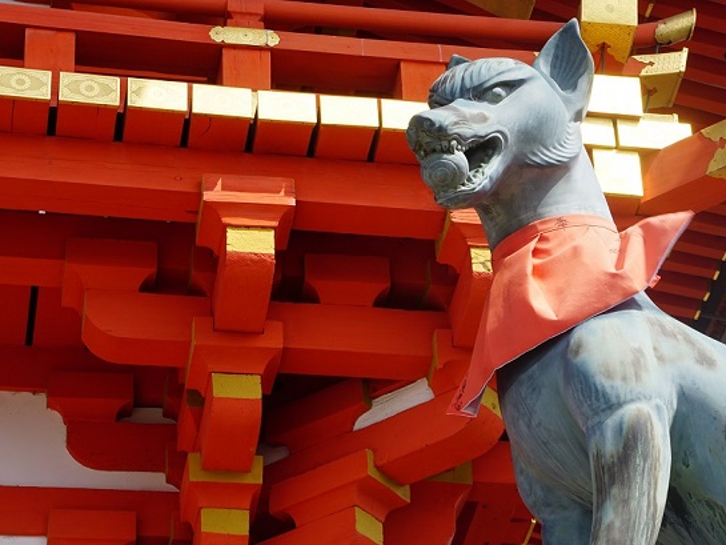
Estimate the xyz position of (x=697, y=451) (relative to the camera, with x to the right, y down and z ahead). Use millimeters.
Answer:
(655, 350, 3999)

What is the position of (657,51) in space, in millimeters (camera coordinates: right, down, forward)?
(991, -744, 6864)

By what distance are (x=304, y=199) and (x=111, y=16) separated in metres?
0.90

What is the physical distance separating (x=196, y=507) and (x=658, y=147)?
6.21 ft

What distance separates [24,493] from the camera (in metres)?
7.08

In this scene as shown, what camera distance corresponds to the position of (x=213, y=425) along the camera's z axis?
6.42m

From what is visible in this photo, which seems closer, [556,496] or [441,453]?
[556,496]

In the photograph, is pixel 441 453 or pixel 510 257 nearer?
pixel 510 257

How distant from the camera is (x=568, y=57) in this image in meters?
4.49

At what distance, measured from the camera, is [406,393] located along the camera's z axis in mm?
6910

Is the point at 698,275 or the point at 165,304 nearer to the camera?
the point at 165,304

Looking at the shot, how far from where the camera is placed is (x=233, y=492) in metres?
6.64

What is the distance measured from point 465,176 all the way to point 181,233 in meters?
2.78

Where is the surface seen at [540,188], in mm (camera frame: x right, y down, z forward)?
(375, -178, 4317)

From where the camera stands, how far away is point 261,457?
22.2 ft

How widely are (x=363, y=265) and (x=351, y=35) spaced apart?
3.12 feet

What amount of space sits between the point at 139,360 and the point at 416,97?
1.22 meters

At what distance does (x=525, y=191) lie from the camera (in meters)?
4.31

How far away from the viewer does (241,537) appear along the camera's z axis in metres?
6.58

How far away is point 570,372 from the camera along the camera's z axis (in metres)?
4.01

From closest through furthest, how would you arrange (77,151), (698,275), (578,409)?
(578,409) < (77,151) < (698,275)

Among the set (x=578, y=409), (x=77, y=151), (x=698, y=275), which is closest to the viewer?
(x=578, y=409)

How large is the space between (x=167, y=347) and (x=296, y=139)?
0.79m
